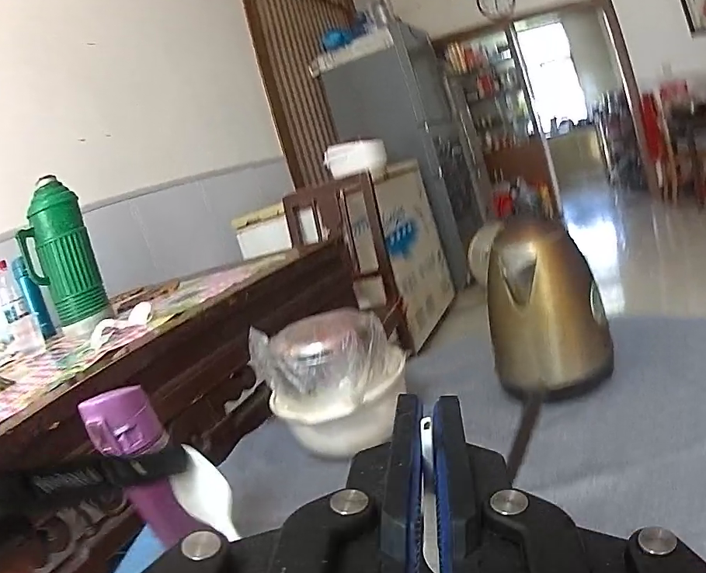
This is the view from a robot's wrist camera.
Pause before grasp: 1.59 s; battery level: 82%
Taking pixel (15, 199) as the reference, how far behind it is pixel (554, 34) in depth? 2.54m
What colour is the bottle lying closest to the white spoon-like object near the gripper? The bottle is purple.
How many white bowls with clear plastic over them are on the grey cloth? Just one
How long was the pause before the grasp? 1.59 s
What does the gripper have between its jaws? It is holding a thin, light-coloured metallic object with a small hole near its tip.
